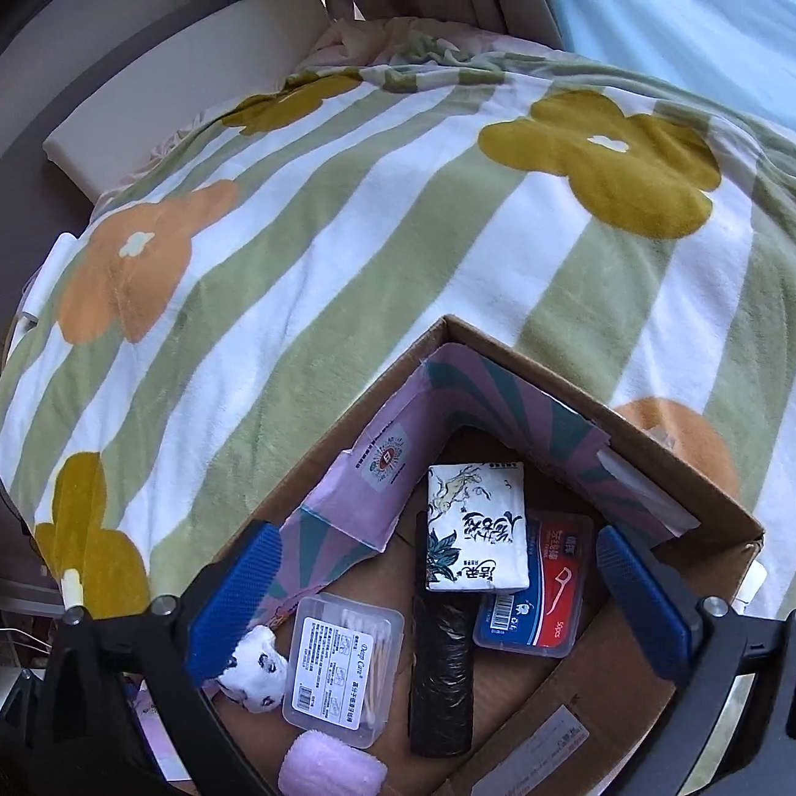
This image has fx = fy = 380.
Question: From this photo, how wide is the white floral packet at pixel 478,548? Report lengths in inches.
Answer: about 1.7 in

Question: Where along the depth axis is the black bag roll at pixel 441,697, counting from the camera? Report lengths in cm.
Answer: about 14.8 cm

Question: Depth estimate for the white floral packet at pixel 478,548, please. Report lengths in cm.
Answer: about 15.6 cm

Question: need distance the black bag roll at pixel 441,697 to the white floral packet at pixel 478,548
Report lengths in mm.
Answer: about 84 mm

